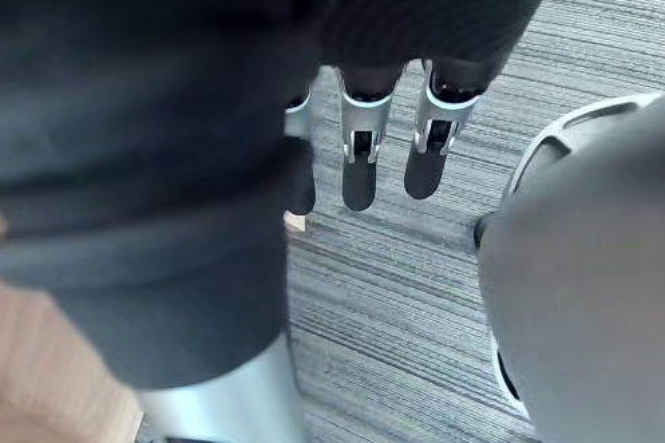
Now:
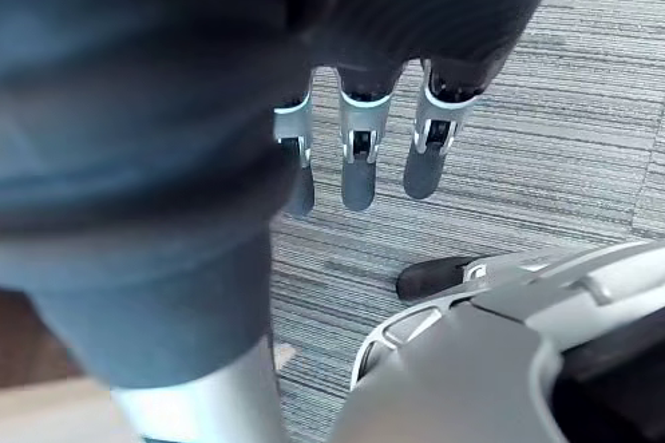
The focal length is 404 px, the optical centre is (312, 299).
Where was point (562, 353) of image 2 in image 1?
moved
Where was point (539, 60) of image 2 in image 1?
[583, 11]
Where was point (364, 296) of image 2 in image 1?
[377, 246]
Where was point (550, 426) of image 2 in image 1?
moved
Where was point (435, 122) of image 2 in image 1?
on the gripper
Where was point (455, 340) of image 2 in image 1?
moved
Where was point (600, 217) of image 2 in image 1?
hidden
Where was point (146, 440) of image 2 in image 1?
on the gripper
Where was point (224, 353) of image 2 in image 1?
on the gripper
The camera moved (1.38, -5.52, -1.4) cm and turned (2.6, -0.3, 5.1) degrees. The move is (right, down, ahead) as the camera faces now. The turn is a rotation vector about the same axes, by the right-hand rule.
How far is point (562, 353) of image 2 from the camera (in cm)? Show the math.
In image 1: it moved, so can't triangulate
Depth ≈ 7.4 cm
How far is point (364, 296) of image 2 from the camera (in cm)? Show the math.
In image 1: (377, 246)
Lens distortion: small
Without the rotation = (377, 246) rotated by (-2.6, 0.3, -5.1) degrees = (375, 259)
Parallax in y = 259 - 296 = -37 px
Pixels from centre = 259 - 299 = -40 px
Depth = (focal length · move down - pixels from centre · move ahead) / parallax = (404 · (-5.52) - (-40) · (-1.4)) / (-37) = (-2230.08 - 56) / (-37) = -2286.08 / (-37) = 61.8 cm
